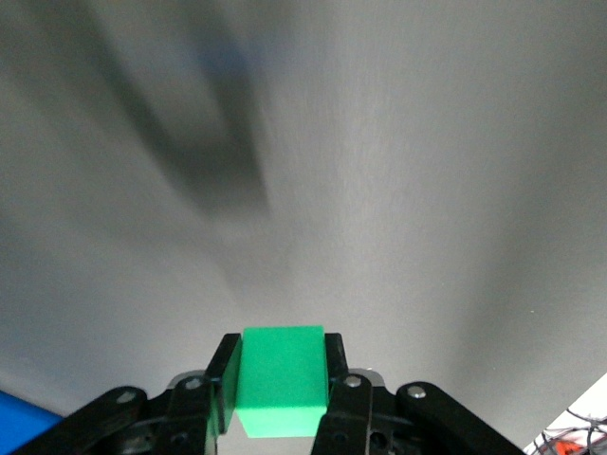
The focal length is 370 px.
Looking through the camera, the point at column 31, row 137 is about 6.2 inches away.
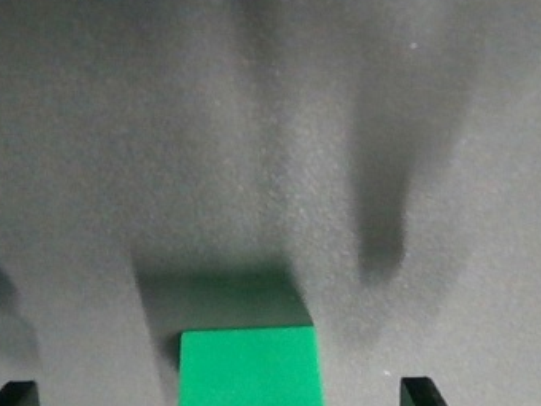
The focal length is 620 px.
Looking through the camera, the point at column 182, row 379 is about 6.0 inches away.
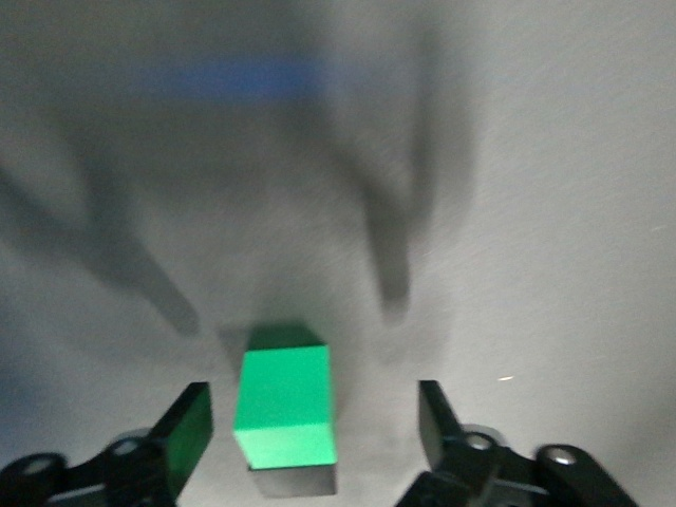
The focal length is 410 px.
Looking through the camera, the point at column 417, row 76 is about 4.0 inches away.
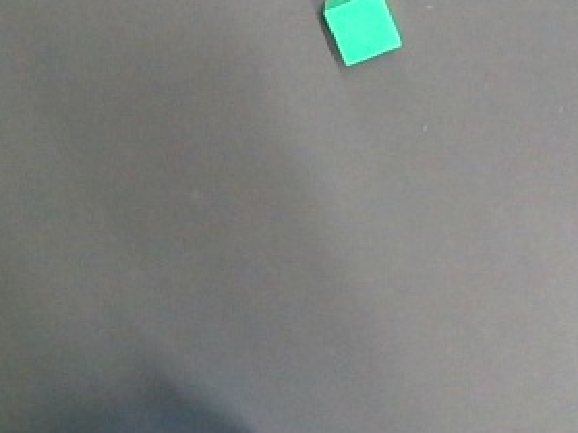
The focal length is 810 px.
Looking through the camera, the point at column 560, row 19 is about 19.1 inches away.
